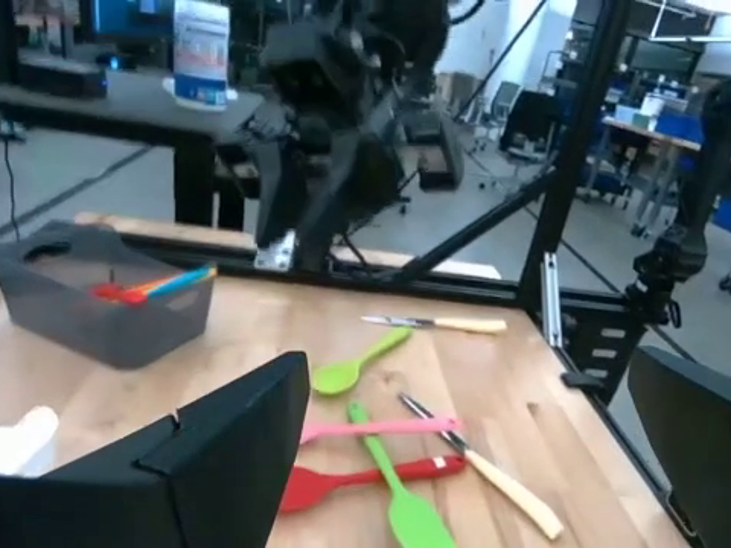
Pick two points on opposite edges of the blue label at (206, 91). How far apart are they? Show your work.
True span ≈ 10.4 cm
Edges: (174, 86), (225, 94)
Apparent span = √((225 − 174)² + (94 − 86)²) = 52 px
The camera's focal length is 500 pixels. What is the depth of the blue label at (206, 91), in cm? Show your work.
Distance from the camera = focal length × true span ÷ apparent span = 500 × 10.4 ÷ 52 = 100.0 cm
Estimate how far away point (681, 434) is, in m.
0.088
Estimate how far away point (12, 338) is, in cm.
49.8
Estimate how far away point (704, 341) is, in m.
2.799
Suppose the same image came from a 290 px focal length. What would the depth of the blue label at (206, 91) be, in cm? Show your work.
Distance from the camera = focal length × true span ÷ apparent span = 290 × 10.4 ÷ 52 = 58.0 cm
